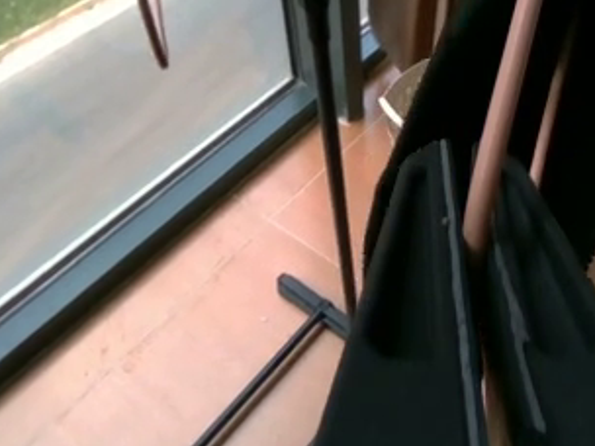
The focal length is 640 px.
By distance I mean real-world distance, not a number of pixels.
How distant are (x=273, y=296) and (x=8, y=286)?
1.681 ft

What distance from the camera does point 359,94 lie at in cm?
154.8

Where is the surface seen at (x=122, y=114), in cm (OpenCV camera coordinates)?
(-33.4, -21.6, 132.3)

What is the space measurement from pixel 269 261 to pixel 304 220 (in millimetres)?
121

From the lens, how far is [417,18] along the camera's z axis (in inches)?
56.64

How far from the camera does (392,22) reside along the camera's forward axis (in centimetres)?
150.1

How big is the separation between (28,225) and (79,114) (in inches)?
9.39

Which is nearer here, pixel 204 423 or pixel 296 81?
pixel 204 423

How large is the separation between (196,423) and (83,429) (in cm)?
19.2

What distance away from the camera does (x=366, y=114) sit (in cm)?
159.1

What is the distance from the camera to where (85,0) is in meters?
1.142

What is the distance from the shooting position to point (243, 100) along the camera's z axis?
1541 millimetres

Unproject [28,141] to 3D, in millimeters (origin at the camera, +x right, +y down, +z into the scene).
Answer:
(-464, -146, 1220)

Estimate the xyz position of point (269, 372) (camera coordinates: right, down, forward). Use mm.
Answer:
(-45, 267, 1187)

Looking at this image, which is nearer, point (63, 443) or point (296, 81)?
point (63, 443)

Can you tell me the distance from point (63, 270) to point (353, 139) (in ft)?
2.240

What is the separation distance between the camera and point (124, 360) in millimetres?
1251

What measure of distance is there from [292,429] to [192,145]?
68.5cm

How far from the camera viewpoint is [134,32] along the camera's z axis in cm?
123.9

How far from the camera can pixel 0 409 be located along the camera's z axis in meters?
1.229
